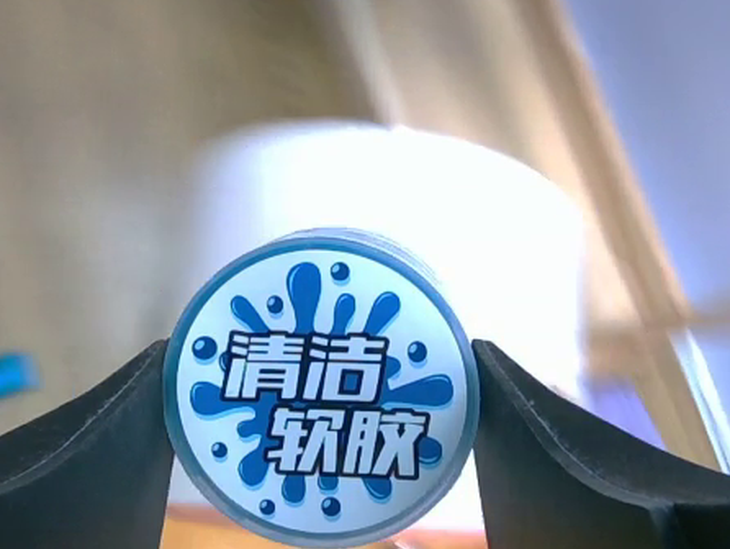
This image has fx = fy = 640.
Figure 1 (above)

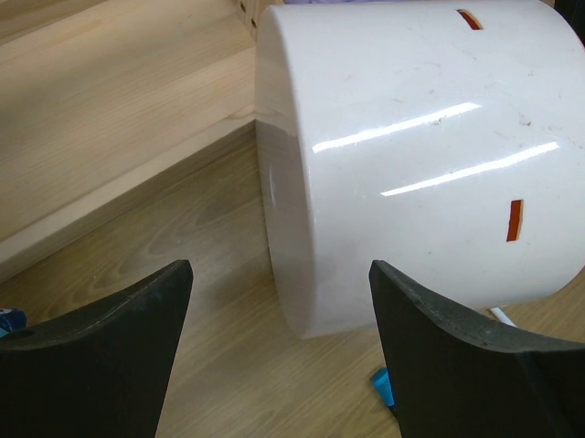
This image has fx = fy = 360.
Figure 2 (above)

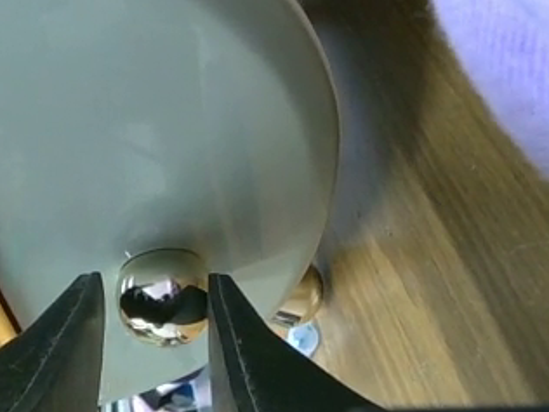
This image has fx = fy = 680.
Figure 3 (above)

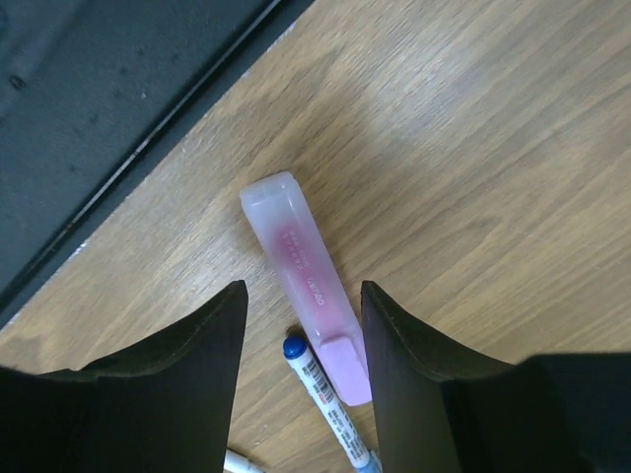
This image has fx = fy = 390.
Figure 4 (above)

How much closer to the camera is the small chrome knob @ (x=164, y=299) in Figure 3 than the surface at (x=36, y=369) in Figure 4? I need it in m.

0.050 meters

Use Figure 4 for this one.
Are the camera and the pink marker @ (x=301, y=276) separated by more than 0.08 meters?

yes

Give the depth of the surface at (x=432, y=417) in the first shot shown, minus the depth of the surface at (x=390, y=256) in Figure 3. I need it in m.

-0.059 meters

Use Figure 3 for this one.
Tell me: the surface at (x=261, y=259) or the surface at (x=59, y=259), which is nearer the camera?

the surface at (x=59, y=259)

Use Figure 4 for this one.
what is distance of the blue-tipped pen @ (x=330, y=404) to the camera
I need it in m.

about 0.193 meters

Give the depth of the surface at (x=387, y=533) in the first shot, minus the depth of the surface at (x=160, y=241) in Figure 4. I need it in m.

-0.037 meters

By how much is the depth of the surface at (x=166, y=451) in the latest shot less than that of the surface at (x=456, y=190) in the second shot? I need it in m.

0.102 meters

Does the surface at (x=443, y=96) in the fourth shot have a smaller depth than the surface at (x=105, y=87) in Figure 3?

no

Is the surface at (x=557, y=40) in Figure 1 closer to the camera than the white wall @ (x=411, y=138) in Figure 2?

no

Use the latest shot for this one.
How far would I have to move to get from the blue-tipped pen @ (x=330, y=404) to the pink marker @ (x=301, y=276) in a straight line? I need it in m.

about 0.079 meters

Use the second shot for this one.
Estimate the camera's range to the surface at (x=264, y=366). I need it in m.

about 0.382 meters

